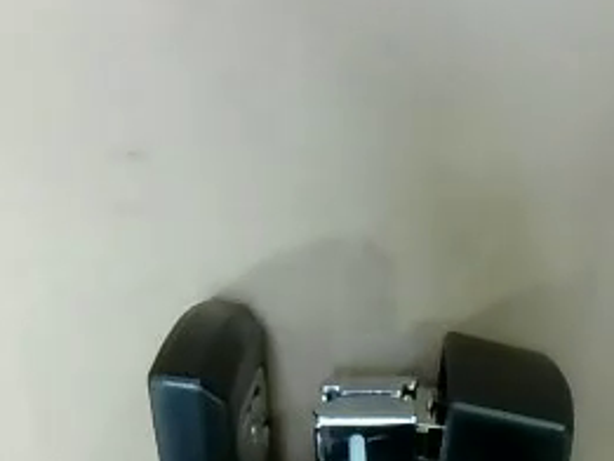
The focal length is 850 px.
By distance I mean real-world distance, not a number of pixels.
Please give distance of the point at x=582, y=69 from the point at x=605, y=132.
10 millimetres.

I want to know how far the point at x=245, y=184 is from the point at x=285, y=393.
34 millimetres.

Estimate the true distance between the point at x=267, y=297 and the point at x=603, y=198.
53 millimetres.

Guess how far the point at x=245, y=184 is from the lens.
129 millimetres.

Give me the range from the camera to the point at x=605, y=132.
118 millimetres.

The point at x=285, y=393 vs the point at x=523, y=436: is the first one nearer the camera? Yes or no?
No.

